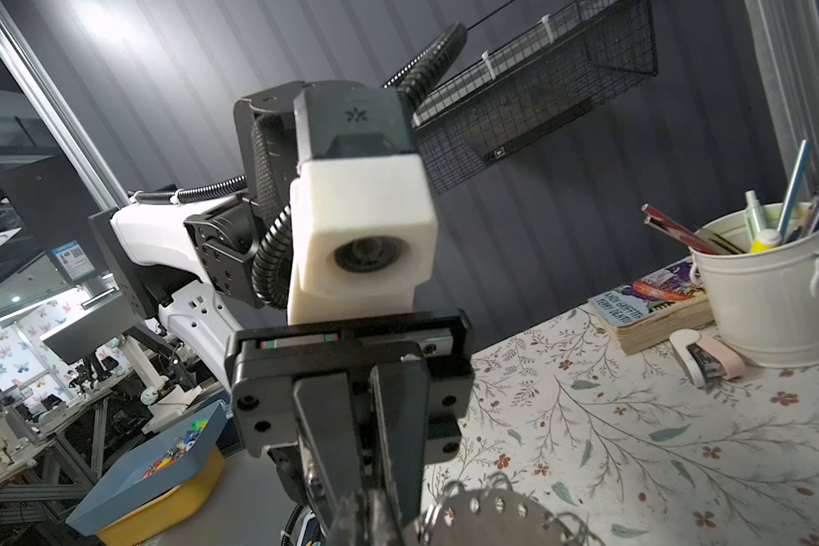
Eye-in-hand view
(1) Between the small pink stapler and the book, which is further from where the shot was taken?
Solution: the book
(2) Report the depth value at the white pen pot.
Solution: roughly 0.335 meters
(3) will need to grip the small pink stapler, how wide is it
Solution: roughly 0.048 meters
